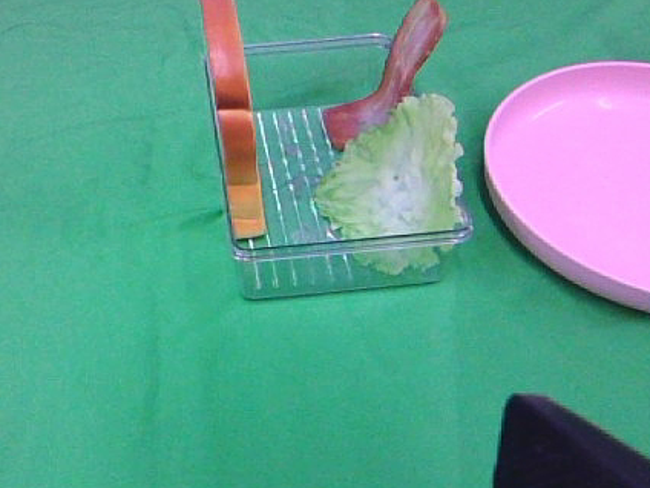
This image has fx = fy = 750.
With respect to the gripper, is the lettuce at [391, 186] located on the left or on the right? Right
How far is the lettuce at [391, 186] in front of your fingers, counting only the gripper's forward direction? 36.0 centimetres
